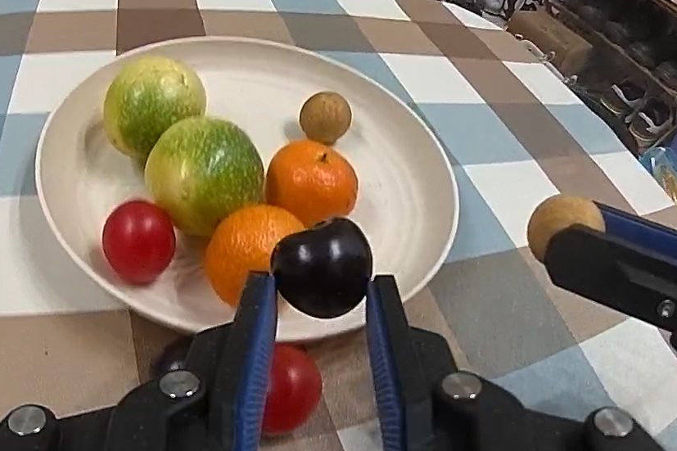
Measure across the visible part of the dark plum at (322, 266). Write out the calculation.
True span ~ 2.6 cm
Opposite edges: (308, 229), (342, 315)
Span in pixels = sqrt((342 - 308)**2 + (315 - 229)**2) = 92 px
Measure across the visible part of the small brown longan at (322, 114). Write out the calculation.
True span ~ 3.3 cm
Opposite edges: (307, 99), (343, 135)
Span in pixels = sqrt((343 - 307)**2 + (135 - 99)**2) = 51 px
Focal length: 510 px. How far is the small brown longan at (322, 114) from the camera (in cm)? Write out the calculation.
Depth = focal length * true span / span in pixels = 510 * 3.3 / 51 = 33.0 cm
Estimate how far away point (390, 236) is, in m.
0.287
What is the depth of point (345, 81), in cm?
36.0
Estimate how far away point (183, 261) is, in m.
0.244
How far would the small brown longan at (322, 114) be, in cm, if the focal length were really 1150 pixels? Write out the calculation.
Depth = focal length * true span / span in pixels = 1150 * 3.3 / 51 = 74.4 cm
